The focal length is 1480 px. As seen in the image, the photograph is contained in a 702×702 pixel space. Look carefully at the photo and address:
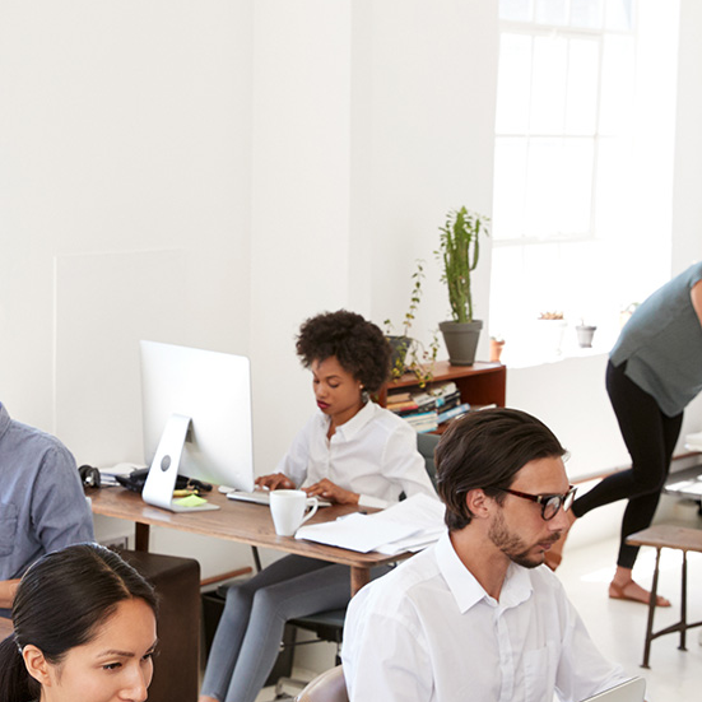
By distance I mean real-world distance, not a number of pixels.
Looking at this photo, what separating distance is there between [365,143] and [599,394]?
2.35 m

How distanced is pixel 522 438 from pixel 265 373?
3.05 m

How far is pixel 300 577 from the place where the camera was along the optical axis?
14.2 ft

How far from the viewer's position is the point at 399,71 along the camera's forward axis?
18.9ft

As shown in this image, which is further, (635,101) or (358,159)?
(635,101)

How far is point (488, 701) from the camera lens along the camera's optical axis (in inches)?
97.4

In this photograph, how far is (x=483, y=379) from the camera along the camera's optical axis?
19.4ft

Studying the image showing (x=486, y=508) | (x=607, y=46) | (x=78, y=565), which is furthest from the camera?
(x=607, y=46)

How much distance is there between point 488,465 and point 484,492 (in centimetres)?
5

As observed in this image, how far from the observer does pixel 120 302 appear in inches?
194

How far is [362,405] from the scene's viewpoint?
452 centimetres

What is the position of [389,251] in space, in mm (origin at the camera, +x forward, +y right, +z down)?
(5746, 149, -386)

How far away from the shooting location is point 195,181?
5.17 metres

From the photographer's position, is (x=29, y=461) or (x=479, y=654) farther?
(x=29, y=461)

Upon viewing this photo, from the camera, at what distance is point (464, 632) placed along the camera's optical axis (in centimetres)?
245

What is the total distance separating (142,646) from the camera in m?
1.99

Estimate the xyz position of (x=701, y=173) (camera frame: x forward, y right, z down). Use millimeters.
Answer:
(7568, 1795, -907)

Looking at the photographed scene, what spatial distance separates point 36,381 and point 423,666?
2.57 metres

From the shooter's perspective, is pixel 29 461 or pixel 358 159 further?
pixel 358 159

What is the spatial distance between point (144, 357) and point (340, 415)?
0.62m

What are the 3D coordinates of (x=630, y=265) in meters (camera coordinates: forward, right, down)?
(7.47, 1.41, -0.43)

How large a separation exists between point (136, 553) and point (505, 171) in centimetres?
289

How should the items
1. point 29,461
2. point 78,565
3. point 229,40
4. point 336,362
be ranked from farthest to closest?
point 229,40 → point 336,362 → point 29,461 → point 78,565
